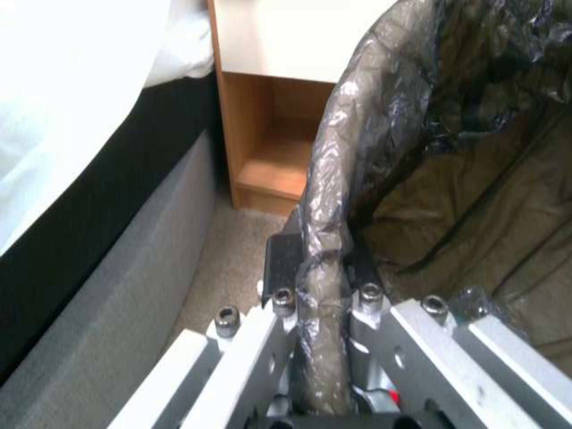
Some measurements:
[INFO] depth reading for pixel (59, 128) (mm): 214
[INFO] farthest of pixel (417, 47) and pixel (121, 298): pixel (121, 298)
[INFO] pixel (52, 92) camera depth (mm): 206
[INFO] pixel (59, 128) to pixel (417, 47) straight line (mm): 244
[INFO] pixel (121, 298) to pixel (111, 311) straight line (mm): 17
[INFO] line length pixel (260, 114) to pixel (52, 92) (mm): 624
